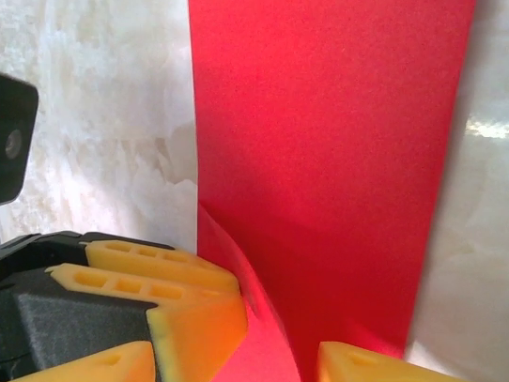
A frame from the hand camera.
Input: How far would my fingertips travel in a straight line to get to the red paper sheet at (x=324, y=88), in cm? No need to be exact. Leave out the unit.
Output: 8
